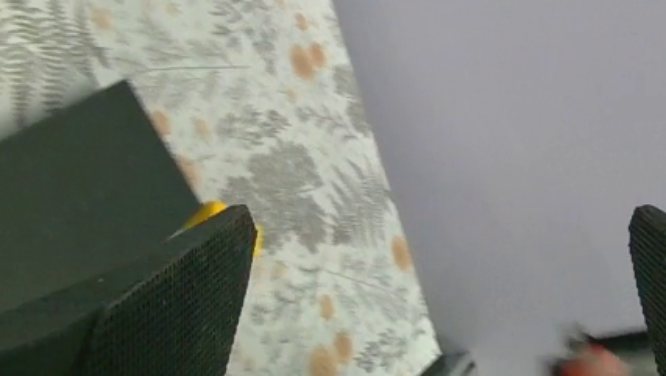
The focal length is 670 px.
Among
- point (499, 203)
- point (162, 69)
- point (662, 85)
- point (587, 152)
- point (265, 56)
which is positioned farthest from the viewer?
point (499, 203)

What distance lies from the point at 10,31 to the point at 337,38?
1.394 ft

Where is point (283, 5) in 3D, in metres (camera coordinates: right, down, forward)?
(-0.050, -0.189, 0.700)

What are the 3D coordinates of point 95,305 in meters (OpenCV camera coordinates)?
(-0.031, 0.015, 0.097)

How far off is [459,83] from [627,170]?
8.91 inches

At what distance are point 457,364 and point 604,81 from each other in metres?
0.38

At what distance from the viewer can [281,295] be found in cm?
56.3

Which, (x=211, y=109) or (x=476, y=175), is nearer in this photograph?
(x=211, y=109)

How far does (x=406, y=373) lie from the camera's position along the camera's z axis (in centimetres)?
69.9

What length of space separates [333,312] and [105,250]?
0.26 metres

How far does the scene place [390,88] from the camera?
2.769 ft

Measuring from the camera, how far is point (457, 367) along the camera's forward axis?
80.2 centimetres

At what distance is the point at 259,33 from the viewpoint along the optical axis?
647 mm

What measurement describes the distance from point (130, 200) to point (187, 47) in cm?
17.4

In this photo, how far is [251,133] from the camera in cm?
59.2

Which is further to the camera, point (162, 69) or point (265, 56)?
point (265, 56)

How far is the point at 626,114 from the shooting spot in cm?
71.9

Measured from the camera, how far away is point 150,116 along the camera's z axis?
1.498 ft

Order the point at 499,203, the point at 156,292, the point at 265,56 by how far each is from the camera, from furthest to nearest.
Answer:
the point at 499,203
the point at 265,56
the point at 156,292

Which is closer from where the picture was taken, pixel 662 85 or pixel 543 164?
pixel 662 85

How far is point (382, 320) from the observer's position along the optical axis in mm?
690

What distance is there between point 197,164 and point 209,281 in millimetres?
404

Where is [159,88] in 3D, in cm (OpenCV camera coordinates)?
(-12.3, -7.4, 51.2)
